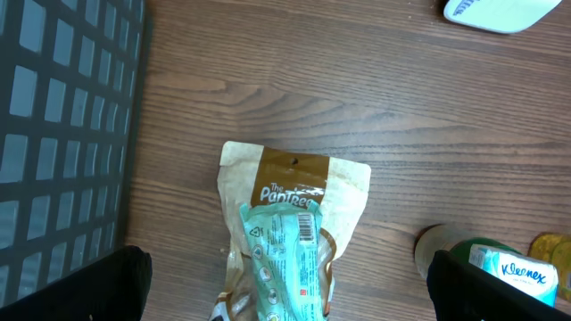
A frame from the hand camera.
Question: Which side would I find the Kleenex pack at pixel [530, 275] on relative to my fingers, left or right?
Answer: Right.

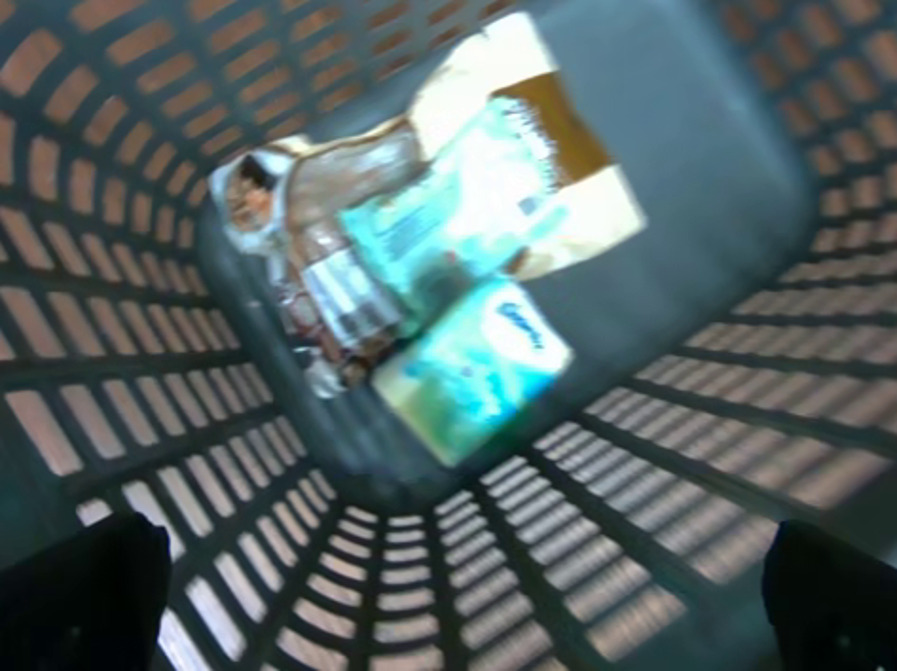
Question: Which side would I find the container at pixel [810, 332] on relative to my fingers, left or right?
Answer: Right.

